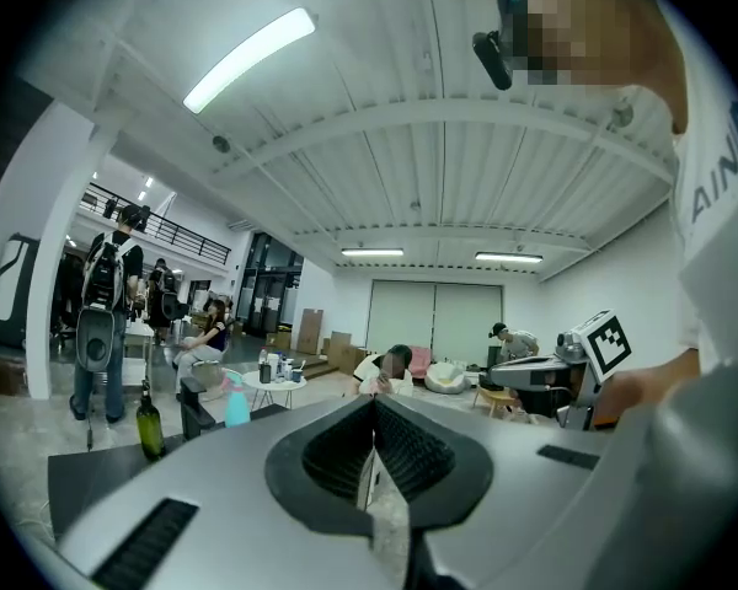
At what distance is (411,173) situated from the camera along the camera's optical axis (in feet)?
6.159

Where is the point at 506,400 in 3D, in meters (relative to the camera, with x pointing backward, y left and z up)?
(-1.864, -1.768, -1.343)

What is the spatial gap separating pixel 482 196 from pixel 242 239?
6.650 m

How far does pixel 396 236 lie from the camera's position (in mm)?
3030

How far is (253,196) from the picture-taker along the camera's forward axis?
8.061ft

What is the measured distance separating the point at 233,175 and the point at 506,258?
4.029 meters

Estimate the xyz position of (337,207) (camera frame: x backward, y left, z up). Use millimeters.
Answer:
(-2676, 476, 1342)

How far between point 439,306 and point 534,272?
103.50 inches

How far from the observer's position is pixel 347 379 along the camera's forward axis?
12.933 feet

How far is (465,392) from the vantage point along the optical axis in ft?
11.142

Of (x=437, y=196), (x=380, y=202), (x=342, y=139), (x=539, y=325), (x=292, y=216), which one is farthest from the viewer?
(x=539, y=325)

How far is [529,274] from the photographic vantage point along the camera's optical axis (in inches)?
152.95

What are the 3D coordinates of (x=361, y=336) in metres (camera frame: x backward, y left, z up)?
(-4.843, 0.212, -1.094)

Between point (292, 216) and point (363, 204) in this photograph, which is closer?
point (363, 204)

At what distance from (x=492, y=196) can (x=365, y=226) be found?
200.0cm

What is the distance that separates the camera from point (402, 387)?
126.5 centimetres

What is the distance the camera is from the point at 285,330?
4.976 m

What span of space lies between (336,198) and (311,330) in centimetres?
361.4

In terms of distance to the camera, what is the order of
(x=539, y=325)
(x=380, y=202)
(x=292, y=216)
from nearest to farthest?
(x=380, y=202) < (x=292, y=216) < (x=539, y=325)

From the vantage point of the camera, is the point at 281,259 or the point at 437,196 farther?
the point at 281,259

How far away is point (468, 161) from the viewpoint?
154.6 centimetres

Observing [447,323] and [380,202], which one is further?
[447,323]

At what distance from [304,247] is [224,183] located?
6.787 feet
